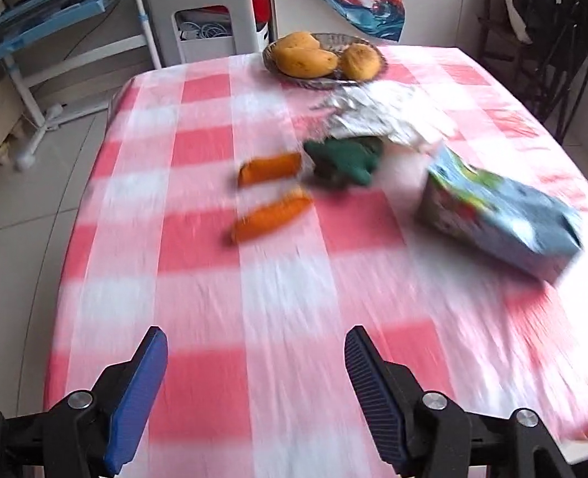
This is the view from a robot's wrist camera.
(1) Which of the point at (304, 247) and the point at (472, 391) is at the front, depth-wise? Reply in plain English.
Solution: The point at (472, 391), I think.
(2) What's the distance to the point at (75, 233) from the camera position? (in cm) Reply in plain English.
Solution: Around 22.9 cm.
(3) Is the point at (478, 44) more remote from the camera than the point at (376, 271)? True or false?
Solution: true
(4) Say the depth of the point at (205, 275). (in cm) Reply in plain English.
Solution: That's 21.0 cm.
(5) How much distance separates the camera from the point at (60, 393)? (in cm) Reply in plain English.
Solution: It's 15.4 cm away.
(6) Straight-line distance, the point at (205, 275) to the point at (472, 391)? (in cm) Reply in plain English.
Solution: They're about 17.7 cm apart.
